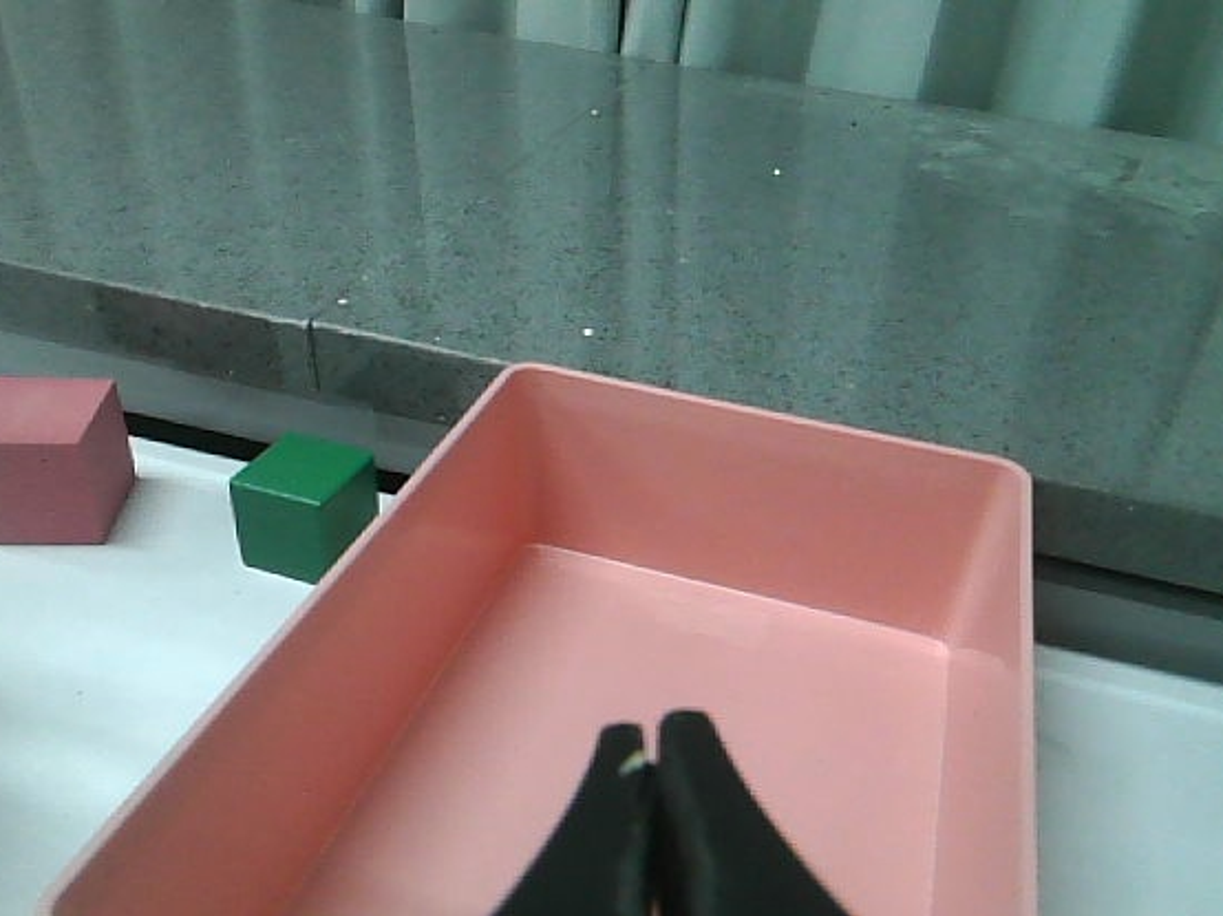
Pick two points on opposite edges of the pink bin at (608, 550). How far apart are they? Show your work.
Actual size ~ 25.3 cm
Edge pixels: (205, 715), (1031, 705)
Apparent size = sqrt((1031 - 205)**2 + (715 - 705)**2) = 826 px
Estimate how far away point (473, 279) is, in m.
0.59
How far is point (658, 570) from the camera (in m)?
0.53
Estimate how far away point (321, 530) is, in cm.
49.7
